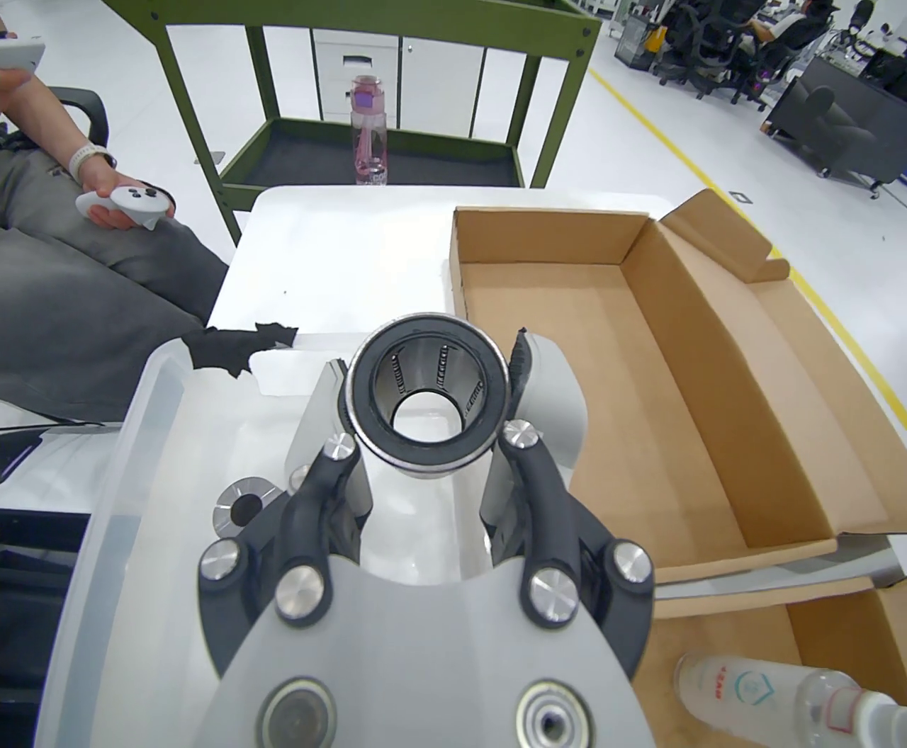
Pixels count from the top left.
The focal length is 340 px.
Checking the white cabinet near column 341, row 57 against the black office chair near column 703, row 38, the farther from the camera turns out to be the black office chair.
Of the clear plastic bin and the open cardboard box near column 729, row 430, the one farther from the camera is the open cardboard box.
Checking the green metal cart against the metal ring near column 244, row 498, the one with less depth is the metal ring.
